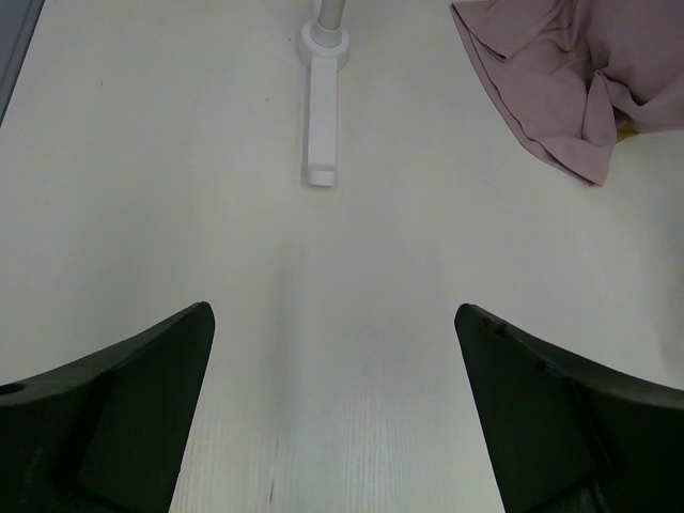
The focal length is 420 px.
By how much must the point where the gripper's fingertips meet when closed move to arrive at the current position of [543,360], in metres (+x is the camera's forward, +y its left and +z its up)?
(-0.057, -0.046, -0.003)

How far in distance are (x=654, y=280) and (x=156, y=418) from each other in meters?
0.536

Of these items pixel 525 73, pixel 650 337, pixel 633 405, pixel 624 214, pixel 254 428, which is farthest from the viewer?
pixel 525 73

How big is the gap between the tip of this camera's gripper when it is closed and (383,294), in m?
0.259

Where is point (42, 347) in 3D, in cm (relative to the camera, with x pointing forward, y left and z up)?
(34.2, 25.0, -7.3)

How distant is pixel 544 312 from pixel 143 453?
1.372ft

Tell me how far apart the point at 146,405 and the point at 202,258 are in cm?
30.5

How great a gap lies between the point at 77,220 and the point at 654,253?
61.2cm

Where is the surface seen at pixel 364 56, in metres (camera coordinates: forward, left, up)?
(0.498, -0.026, 0.245)

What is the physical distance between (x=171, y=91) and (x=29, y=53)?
14.7 centimetres

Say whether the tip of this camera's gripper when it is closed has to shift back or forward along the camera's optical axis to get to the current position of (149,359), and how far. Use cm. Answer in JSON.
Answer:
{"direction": "back", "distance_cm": 5.1}

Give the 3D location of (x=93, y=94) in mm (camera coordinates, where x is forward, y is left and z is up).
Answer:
(423, 257, 170)

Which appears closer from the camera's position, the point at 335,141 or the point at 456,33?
the point at 335,141

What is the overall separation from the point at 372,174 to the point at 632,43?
311 millimetres

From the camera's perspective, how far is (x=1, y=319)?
1.128 feet

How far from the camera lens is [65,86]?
16.57 inches

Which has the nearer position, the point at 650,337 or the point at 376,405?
the point at 376,405

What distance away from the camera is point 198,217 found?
15.72 inches

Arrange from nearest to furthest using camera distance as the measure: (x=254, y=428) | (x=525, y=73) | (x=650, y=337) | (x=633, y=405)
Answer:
(x=633, y=405) → (x=254, y=428) → (x=650, y=337) → (x=525, y=73)

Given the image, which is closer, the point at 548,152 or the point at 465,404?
the point at 465,404

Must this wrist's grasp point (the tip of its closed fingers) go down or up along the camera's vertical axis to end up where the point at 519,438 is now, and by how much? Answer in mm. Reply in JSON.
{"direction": "down", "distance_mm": 24}

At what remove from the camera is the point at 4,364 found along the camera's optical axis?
0.334 meters

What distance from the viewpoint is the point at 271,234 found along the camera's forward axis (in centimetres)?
40.6

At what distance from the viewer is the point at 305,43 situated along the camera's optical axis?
0.458m

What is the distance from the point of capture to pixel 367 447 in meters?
0.359

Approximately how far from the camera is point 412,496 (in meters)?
0.352

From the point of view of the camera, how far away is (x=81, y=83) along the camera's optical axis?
425 mm
